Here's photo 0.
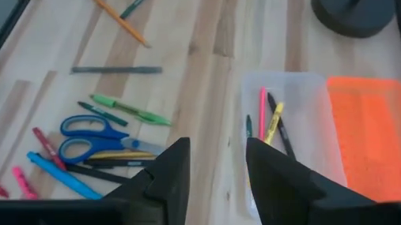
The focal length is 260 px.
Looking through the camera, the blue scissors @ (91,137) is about thirty-seven centimetres away.
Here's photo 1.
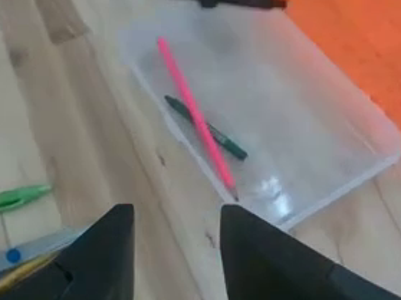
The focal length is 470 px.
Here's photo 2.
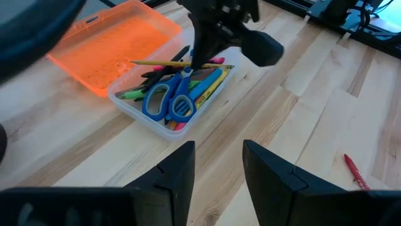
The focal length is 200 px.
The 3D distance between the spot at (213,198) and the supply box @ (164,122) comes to twelve centimetres.
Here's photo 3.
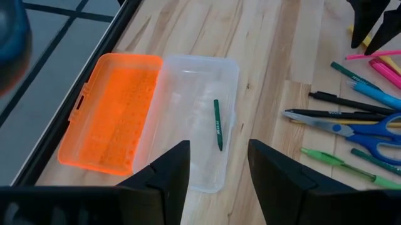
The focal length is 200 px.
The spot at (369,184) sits twenty-seven centimetres from the camera.
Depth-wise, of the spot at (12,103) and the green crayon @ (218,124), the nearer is the green crayon @ (218,124).
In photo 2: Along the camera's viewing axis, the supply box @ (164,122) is thirty centimetres out.
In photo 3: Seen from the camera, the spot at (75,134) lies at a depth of thirty-five centimetres.
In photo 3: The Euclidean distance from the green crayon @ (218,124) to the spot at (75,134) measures twenty-five centimetres.
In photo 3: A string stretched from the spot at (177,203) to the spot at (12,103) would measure two hundred eight centimetres.
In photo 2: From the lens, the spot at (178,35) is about thirty-nine centimetres away.
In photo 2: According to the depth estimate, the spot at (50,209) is four centimetres from the camera.
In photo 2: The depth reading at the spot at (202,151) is twenty-nine centimetres.
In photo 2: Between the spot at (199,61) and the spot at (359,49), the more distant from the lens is the spot at (359,49).
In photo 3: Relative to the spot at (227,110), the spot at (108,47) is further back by nine centimetres.
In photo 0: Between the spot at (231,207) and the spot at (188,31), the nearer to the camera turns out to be the spot at (231,207).
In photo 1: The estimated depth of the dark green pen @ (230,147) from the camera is thirty-eight centimetres.
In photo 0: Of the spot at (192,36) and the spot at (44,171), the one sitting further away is the spot at (192,36).
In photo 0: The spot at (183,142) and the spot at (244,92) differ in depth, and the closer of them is the spot at (183,142).
